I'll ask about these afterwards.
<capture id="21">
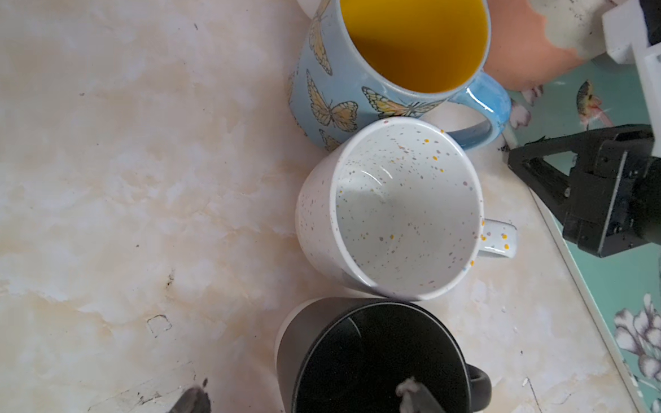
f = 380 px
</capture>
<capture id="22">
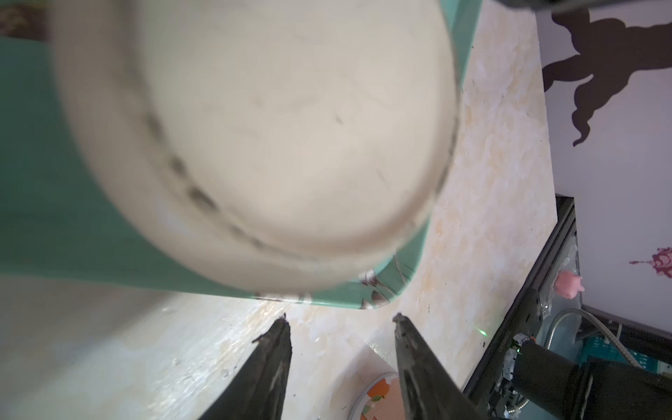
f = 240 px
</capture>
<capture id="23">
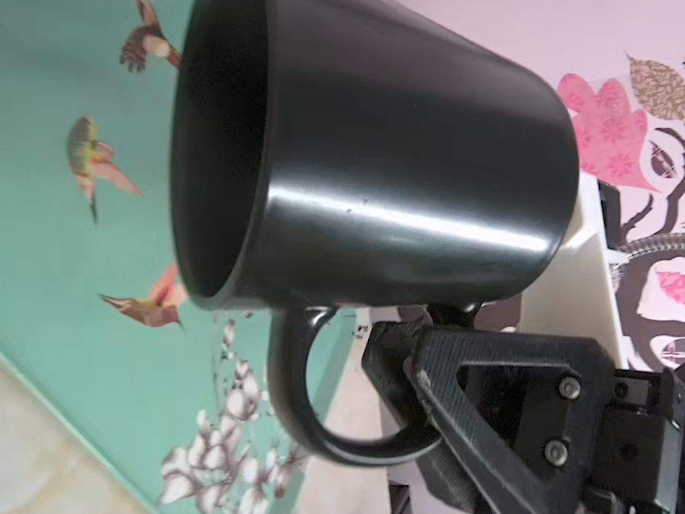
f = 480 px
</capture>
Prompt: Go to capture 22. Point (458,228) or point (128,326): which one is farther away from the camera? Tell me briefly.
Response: Between point (458,228) and point (128,326), the greater distance from the camera belongs to point (458,228).

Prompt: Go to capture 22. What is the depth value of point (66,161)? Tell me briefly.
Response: The depth of point (66,161) is 89 mm.

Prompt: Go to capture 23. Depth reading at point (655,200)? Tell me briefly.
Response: Looking through the camera, point (655,200) is about 576 mm away.

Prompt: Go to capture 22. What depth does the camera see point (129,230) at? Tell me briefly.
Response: Point (129,230) lies at roughly 100 mm from the camera.

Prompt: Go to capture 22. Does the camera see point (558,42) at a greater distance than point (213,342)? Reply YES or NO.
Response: YES.

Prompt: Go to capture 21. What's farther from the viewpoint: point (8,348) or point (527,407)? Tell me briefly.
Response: Between point (8,348) and point (527,407), the object deeper in the scene is point (527,407).

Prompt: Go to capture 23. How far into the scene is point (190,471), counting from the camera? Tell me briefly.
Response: Point (190,471) is at a depth of 351 mm.

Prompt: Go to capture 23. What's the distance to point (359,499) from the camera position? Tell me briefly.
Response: The range from the camera to point (359,499) is 586 mm.

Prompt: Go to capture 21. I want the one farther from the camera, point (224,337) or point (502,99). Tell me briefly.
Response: Between point (224,337) and point (502,99), the greater distance from the camera belongs to point (224,337).

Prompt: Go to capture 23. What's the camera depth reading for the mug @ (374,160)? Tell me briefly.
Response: The distance between the lens and the mug @ (374,160) is 102 mm.

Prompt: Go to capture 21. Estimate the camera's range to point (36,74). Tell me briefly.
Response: The camera is separated from point (36,74) by 228 mm.

